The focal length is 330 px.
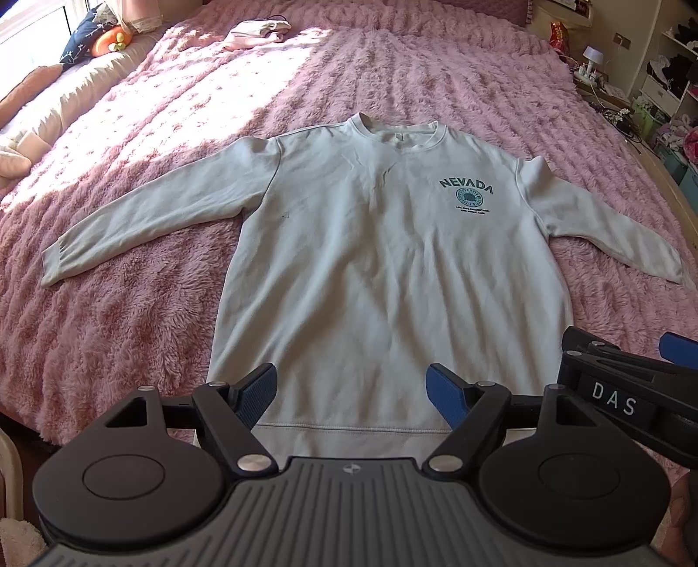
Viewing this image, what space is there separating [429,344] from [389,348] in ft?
0.15

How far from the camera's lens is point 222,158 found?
53.5 cm

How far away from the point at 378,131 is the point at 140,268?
50.3cm

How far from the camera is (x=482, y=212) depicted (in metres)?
0.48

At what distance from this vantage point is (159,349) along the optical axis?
348 mm

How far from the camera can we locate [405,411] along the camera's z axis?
0.32 m

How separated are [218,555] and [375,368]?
322 mm

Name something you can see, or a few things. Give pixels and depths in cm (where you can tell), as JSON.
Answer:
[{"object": "pale grey long-sleeved sweatshirt", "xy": [384, 271], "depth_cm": 41.3}, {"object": "soft toy", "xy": [107, 37]}, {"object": "pink fluffy bedspread", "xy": [130, 305], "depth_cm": 37.3}]

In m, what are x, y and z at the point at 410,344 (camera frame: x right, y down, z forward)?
(0.069, 0.061, 0.362)

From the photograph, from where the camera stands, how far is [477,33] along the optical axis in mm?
1136

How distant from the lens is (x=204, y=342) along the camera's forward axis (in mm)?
364

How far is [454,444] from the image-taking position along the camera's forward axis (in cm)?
6.6

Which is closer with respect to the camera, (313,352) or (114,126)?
(313,352)

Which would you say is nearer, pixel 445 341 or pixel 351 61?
pixel 445 341

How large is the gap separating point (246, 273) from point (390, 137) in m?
0.40

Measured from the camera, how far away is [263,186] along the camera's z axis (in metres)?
0.49

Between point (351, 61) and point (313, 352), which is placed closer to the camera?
point (313, 352)

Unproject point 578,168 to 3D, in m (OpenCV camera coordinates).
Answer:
(0.528, -0.283, 0.578)
